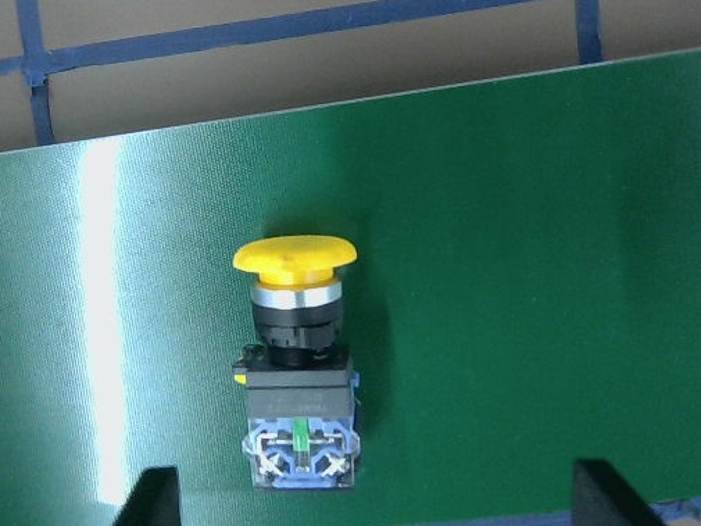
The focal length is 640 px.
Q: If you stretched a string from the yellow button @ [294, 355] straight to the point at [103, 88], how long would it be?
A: My estimate is 16.5 cm.
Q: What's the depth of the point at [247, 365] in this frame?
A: 20.6 cm or so.
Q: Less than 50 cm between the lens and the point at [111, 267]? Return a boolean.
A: True
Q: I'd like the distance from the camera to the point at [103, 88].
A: It's 28.4 cm away.
